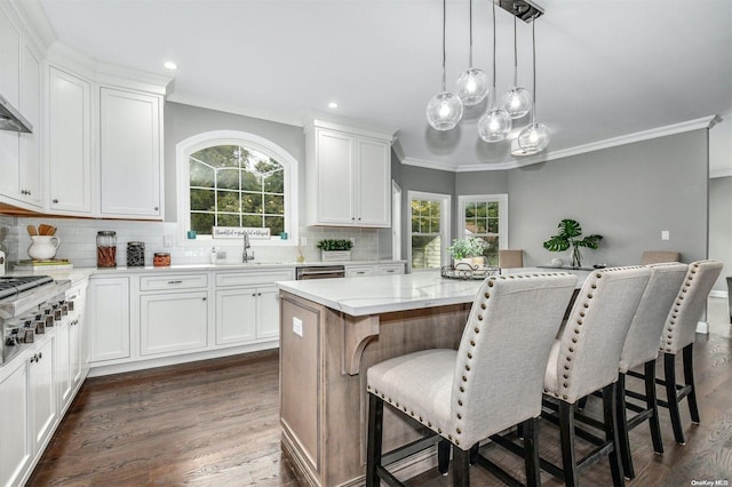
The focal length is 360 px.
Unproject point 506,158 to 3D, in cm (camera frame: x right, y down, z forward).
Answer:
(242, -147, 619)

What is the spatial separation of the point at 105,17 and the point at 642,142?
19.9 ft

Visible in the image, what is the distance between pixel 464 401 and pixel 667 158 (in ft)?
17.5

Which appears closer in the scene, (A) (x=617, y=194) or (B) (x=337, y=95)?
(B) (x=337, y=95)

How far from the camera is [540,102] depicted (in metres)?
3.83

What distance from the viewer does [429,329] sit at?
1816mm

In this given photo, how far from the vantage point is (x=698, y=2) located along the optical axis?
2.29 metres

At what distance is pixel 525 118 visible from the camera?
4270 mm

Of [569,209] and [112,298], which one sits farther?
[569,209]

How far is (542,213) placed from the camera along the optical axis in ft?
20.0

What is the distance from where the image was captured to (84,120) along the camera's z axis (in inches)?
118

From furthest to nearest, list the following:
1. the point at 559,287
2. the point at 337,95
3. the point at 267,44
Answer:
the point at 337,95, the point at 267,44, the point at 559,287

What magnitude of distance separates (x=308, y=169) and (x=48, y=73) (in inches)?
94.8

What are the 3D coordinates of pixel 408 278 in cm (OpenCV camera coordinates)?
(27, 22, 229)

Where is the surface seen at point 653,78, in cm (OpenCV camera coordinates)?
(264, -152, 329)

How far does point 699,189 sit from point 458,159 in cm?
322

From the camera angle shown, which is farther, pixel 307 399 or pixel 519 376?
pixel 307 399

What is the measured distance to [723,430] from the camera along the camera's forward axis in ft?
7.09

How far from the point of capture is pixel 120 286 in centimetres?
296

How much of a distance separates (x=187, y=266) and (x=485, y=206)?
5340 millimetres

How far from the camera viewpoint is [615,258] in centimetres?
518

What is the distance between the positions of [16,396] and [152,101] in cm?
274

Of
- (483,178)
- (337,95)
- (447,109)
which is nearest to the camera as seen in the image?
(447,109)
